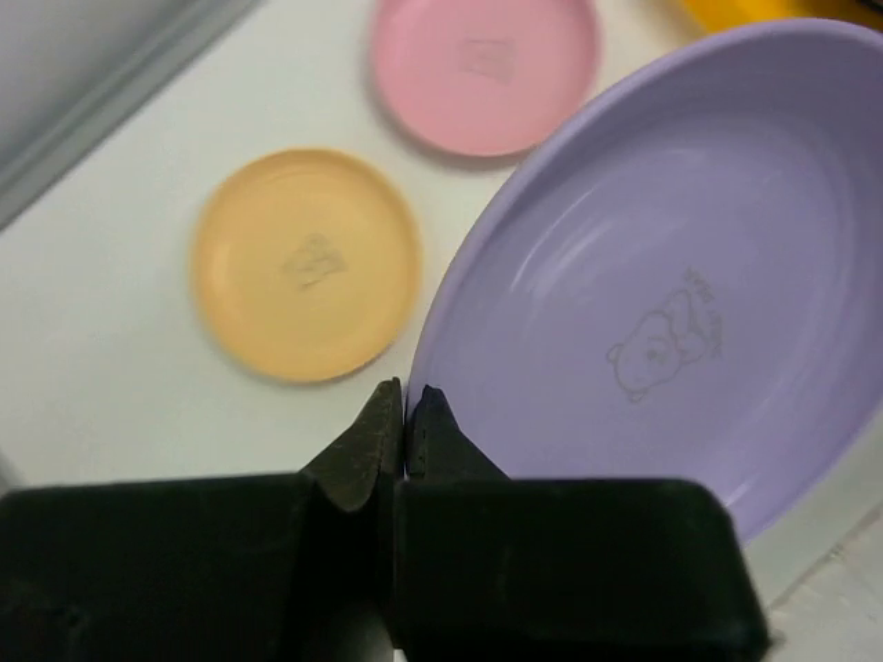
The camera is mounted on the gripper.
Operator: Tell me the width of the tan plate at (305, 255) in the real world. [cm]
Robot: 19.4 cm
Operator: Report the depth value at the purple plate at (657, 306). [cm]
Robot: 18.0 cm
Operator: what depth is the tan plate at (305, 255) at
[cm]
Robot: 47.4 cm
